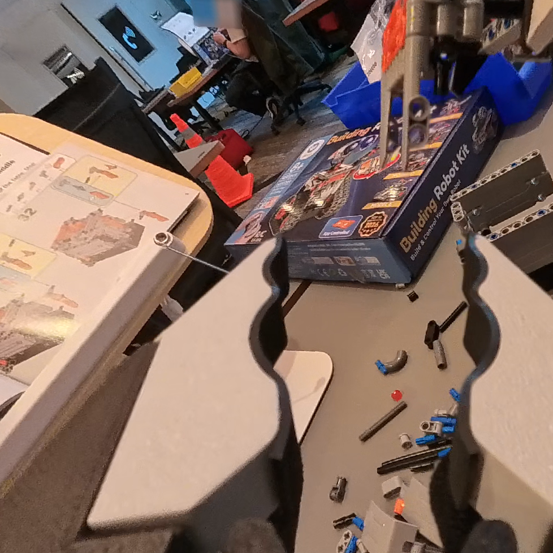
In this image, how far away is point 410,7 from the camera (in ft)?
0.424

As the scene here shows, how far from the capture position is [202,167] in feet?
5.767

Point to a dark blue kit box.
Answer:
[381,208]

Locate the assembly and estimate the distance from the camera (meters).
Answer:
(428, 26), 0.129 meters

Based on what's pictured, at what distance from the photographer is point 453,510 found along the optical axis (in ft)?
0.766

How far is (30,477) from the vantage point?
0.247ft

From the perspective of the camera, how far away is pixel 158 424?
80 millimetres

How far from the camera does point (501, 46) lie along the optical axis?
16.1 cm

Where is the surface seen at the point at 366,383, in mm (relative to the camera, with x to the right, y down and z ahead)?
(79, 88, 368)

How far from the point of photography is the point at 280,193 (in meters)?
0.645

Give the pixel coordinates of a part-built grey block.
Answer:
(534,214)

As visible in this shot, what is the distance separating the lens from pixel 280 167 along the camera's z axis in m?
3.542
